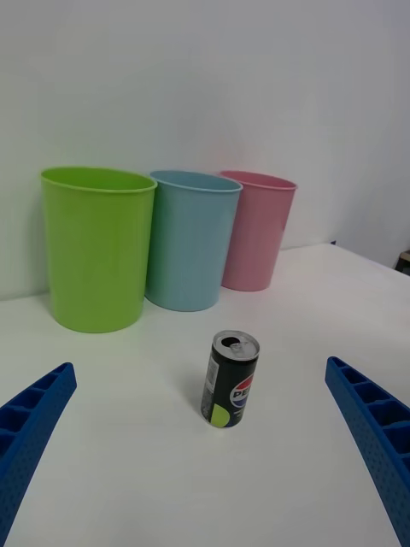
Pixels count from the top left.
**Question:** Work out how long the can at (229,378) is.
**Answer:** 11.3 centimeters or so.

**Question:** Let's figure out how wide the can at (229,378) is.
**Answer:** I'd estimate 5.1 centimeters.

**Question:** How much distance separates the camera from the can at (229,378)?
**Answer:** Maybe 35.6 centimeters.

